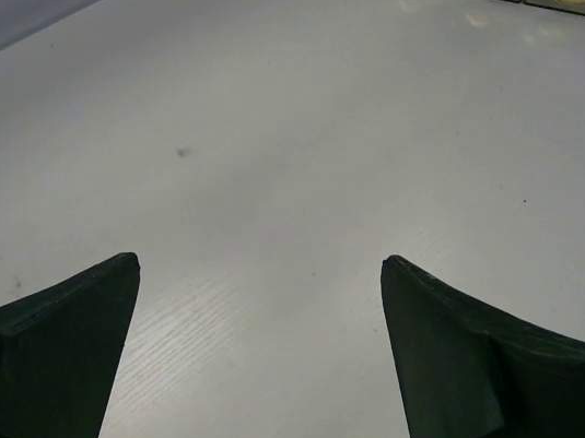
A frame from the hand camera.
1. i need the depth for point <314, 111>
0.440 meters
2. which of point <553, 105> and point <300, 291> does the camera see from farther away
point <553, 105>
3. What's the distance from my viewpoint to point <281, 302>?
0.361 meters
